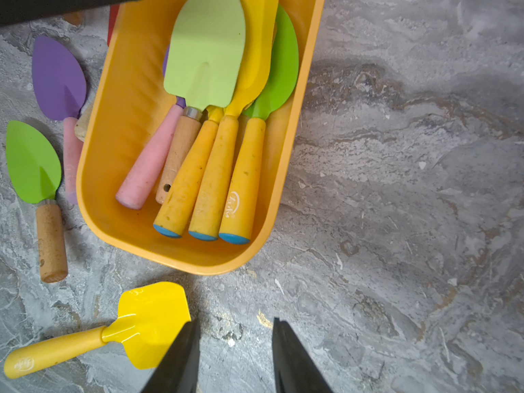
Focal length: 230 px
On a slide of this picture viewed from its reverse side, which way from the purple shovel @ (58, 77) is the yellow shovel @ (154, 314), left or right?
Answer: Left
From the camera's view, which side of the purple shovel @ (58, 77) should I push, left or right, to slide it toward the yellow shovel @ (154, 314)?
Answer: Left
If air were blown at the storage box @ (133, 103) from the outside inward toward the photo's middle, which way would the storage box @ (133, 103) be pushed, right or left?
Answer: Right
If one arm comes in from the left edge of the photo and another from the right, which arm is farther from the storage box @ (133, 103), left or right?
Answer: Right
